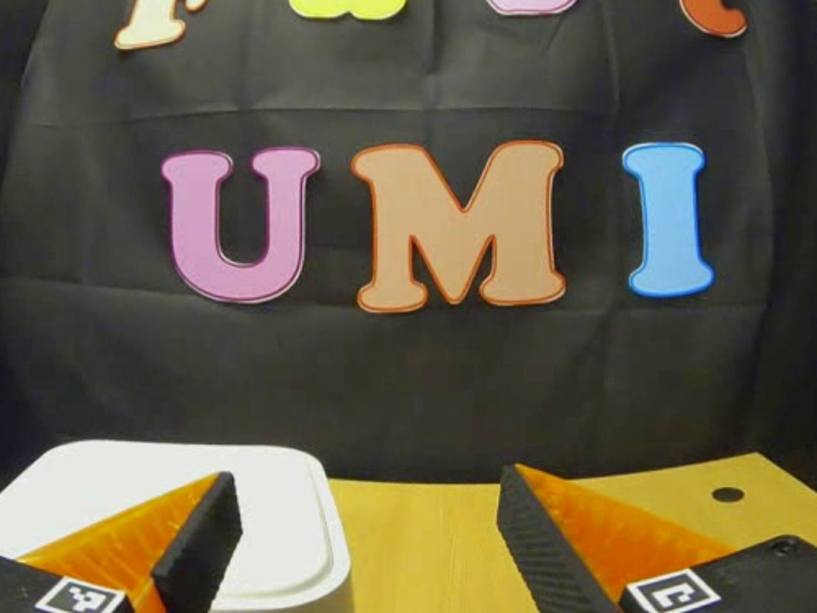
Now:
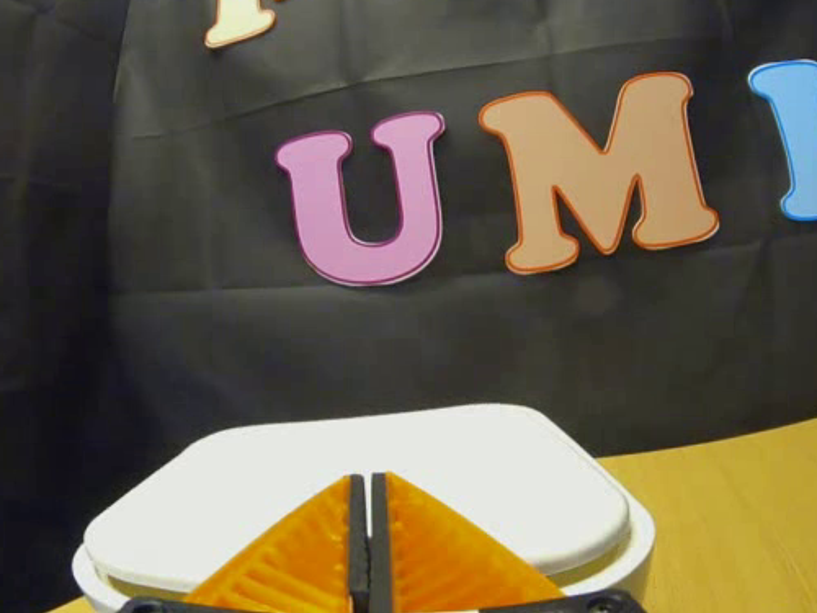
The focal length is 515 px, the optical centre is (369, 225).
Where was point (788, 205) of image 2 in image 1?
[636, 280]
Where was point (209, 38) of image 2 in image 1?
[120, 39]
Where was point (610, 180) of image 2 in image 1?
[465, 237]
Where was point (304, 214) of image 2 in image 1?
[180, 227]
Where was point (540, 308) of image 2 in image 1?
[385, 344]
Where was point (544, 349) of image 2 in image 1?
[385, 383]
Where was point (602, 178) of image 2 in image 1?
[458, 235]
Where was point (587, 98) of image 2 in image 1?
[458, 157]
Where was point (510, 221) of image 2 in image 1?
[367, 262]
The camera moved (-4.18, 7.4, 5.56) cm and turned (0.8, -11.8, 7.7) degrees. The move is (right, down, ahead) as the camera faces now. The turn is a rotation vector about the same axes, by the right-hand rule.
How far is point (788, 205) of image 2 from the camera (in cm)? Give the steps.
In image 1: (636, 280)
Lens distortion: too large to triangulate
Depth by eye ≈ 59.9 cm
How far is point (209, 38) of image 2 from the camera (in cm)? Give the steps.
In image 1: (120, 39)
Lens distortion: too large to triangulate
Depth by eye ≈ 97.8 cm
